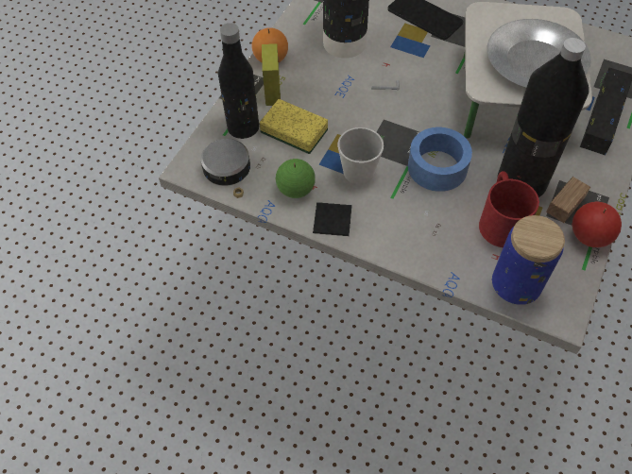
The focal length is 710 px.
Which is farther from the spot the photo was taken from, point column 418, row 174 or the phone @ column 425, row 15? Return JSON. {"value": "phone @ column 425, row 15"}
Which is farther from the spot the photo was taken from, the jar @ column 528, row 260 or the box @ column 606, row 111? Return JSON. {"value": "box"}
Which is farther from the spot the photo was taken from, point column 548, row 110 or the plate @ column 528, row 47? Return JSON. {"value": "plate @ column 528, row 47"}
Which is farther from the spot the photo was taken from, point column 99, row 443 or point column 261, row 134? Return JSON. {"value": "point column 99, row 443"}
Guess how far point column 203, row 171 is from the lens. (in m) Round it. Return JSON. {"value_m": 1.2}
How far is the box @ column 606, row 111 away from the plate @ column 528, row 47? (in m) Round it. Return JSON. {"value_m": 0.2}
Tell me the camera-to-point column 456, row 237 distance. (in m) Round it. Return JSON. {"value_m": 1.2}
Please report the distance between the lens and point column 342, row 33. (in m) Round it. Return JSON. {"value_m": 1.4}
